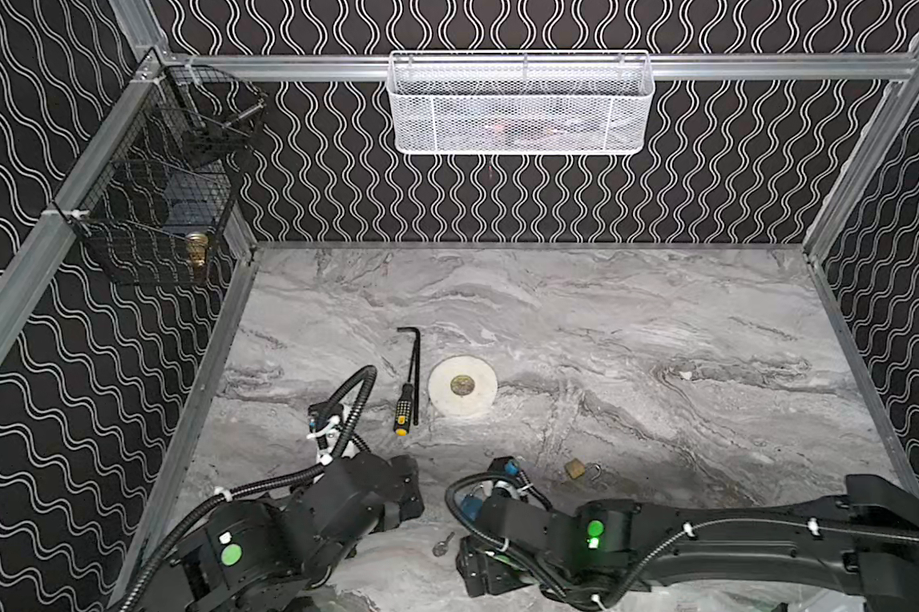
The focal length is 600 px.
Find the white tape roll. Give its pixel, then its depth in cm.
(485, 385), 101.1 cm
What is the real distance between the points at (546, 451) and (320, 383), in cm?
40.0
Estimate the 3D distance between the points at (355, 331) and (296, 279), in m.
0.186
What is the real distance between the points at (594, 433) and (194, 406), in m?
0.696
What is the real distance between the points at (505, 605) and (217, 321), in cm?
76.1
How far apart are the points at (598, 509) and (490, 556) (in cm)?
11.2
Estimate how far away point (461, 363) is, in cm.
104.9
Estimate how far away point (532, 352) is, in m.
1.063
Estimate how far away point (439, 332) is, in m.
1.093
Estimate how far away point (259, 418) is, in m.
0.984
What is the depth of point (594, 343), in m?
1.077
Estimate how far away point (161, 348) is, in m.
0.969
